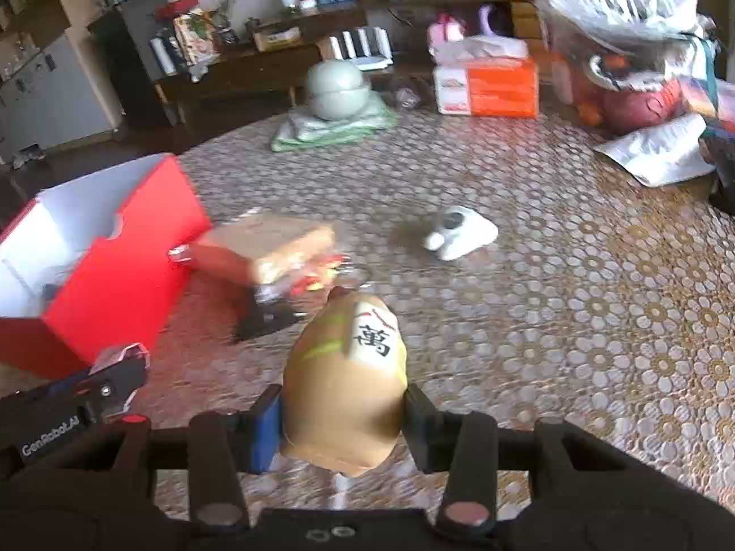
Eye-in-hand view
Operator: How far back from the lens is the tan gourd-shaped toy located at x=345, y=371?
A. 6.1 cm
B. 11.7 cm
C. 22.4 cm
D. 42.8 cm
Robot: B
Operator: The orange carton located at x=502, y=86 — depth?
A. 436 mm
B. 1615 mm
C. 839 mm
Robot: A
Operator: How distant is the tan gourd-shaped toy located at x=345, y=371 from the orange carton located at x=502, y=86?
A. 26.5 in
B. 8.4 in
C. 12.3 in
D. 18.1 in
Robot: D
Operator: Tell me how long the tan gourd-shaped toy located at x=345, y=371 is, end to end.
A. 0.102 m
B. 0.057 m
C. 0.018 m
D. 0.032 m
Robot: B
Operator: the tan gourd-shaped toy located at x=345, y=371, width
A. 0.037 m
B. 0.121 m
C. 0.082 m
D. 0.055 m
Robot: A
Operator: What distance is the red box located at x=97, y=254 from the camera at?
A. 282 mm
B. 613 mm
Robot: A
